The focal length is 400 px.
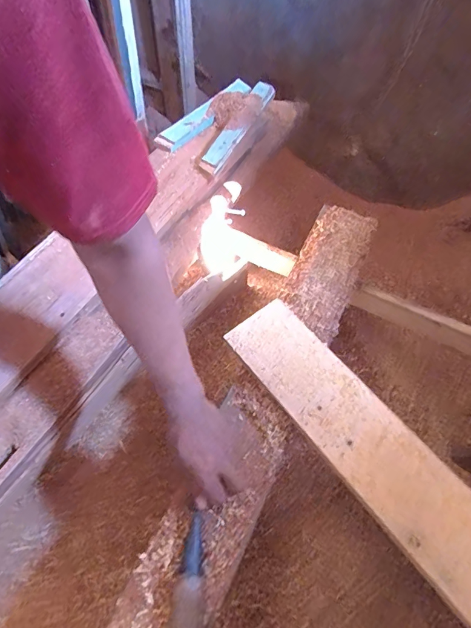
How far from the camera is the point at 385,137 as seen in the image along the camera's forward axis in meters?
1.256

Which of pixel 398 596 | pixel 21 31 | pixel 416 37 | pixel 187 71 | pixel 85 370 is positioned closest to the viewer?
pixel 21 31

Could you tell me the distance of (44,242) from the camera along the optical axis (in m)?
0.645

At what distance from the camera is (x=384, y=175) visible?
4.444 feet

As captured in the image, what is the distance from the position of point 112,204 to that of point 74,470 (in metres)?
0.632

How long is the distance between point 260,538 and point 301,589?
0.122 m

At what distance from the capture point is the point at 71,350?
0.650 metres

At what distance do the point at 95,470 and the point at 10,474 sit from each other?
0.599ft

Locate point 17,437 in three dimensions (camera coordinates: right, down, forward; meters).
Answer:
(-0.334, 0.189, 0.614)

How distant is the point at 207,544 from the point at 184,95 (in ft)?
3.788

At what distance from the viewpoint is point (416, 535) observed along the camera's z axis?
47.9cm

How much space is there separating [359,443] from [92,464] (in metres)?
0.522

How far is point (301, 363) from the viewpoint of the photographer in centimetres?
59.5

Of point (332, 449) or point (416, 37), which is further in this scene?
point (416, 37)

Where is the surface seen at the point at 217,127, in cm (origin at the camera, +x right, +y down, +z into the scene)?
(-3.6, -36.9, 79.3)

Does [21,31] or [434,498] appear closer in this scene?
[21,31]

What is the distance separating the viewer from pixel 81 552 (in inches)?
29.06

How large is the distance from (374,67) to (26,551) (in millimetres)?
1447

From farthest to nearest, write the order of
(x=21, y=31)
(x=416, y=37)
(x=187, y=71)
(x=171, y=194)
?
(x=187, y=71), (x=416, y=37), (x=171, y=194), (x=21, y=31)

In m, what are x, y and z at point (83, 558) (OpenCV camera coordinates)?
(-0.278, 0.447, 0.735)

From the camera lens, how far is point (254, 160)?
3.082 feet

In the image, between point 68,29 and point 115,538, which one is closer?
point 68,29

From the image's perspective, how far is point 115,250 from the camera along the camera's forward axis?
38.3 centimetres
